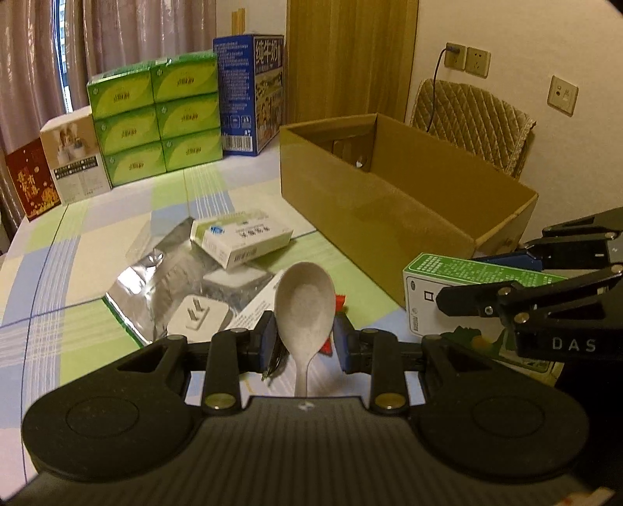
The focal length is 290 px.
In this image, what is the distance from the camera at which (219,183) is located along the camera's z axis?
1.742 feet

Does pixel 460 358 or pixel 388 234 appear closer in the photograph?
pixel 460 358

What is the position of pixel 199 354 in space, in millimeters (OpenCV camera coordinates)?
(-38, 38, 94)

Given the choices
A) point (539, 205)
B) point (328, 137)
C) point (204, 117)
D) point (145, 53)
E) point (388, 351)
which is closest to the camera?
point (388, 351)

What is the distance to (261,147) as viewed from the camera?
64.3 cm

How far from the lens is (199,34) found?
3.605 feet

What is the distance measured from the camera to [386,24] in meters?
0.701

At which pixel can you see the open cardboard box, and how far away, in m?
(389, 218), 0.283 m

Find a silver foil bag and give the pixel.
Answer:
(164,276)

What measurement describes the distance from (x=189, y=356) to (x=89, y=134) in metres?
0.565

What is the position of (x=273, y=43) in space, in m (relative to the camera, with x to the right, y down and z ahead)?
(-0.077, -0.475, 0.554)

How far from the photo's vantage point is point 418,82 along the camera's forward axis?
0.867 meters

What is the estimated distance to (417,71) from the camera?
0.847 m

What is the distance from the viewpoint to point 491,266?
0.151 metres

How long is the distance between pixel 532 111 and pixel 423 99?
0.366 metres

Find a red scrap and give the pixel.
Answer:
[340, 302]

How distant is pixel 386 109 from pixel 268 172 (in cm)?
61.0

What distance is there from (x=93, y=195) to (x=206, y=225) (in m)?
0.387

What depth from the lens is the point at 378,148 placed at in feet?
1.749

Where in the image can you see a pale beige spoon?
[305, 306]

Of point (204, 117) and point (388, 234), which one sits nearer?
point (388, 234)

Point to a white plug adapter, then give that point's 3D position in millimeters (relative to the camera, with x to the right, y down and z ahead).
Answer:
(195, 315), at (-110, 68, 270)

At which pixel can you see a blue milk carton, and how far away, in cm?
[249,93], 53.0 cm
